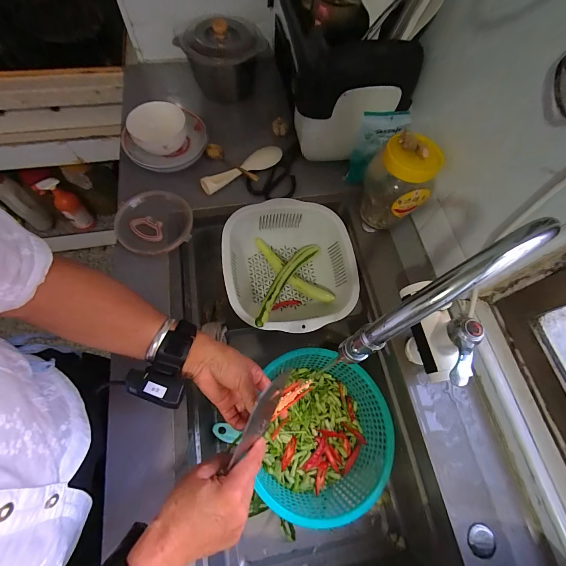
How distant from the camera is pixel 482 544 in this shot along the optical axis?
16.17 inches

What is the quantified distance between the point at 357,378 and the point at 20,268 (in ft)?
1.827

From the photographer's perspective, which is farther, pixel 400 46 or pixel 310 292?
pixel 310 292

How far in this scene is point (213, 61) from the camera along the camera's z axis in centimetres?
63.2

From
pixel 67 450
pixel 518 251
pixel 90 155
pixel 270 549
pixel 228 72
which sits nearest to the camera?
pixel 518 251

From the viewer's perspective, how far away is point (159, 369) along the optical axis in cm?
36.9

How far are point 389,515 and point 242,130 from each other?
968mm

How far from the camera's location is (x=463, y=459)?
0.454m

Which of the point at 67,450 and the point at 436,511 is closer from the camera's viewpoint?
the point at 67,450

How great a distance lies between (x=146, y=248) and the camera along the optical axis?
55.3 cm

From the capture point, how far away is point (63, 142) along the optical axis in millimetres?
896

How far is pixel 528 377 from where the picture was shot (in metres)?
0.461

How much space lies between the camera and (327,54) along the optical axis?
1.678 feet

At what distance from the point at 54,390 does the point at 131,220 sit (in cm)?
32.3

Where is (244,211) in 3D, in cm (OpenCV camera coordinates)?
(-7.8, -14.2, 58.9)

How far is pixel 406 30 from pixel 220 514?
0.693 meters

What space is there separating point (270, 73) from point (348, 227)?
0.384 m

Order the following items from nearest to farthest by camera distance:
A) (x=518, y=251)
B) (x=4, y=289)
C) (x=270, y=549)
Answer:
(x=518, y=251) → (x=4, y=289) → (x=270, y=549)

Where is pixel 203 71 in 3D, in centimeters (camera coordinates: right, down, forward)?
(-18.2, -48.1, 67.2)

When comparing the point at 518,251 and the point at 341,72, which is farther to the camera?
the point at 341,72

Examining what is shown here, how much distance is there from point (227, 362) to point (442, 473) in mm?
372

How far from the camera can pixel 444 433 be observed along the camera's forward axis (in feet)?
1.542

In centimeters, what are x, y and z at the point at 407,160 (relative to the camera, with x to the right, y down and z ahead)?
(20.7, -20.3, 48.8)
